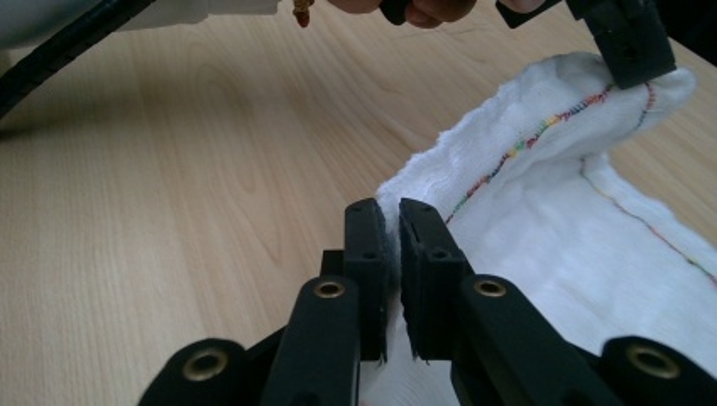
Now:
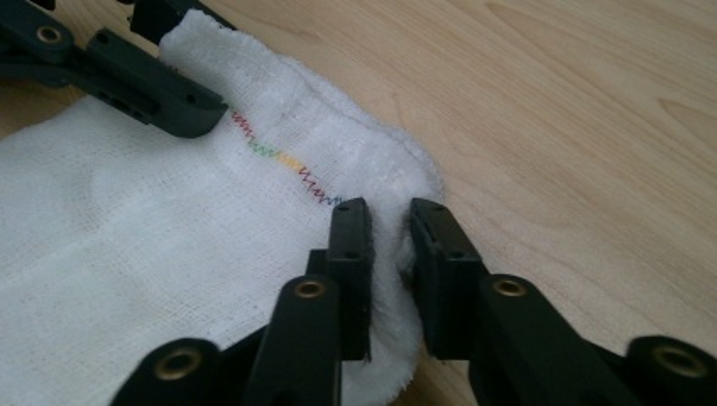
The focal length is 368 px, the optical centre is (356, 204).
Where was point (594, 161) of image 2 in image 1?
out of view
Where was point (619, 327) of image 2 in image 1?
out of view
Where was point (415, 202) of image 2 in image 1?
on the gripper
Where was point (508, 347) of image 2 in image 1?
on the gripper
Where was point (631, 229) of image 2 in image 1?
out of view
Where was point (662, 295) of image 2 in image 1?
out of view
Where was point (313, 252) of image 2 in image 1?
on the gripper
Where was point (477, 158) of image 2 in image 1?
out of view
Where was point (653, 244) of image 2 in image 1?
out of view
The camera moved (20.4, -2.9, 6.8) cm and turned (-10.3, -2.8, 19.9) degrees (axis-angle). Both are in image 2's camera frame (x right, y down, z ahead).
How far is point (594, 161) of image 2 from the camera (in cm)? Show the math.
Match in image 1: out of view, so can't triangulate
Depth by eye ≈ 12.0 cm
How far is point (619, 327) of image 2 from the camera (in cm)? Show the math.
Match in image 1: out of view, so can't triangulate
Depth by eye ≈ 10.0 cm
